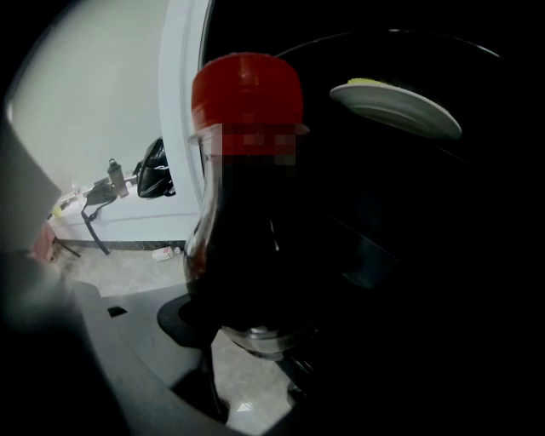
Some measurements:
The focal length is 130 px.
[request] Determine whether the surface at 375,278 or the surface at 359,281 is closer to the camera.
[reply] surface at 375,278
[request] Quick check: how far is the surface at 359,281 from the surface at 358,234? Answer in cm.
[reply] 14.7
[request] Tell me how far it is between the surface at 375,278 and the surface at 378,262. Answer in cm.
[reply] 4.8
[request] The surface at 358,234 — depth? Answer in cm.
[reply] 26.9
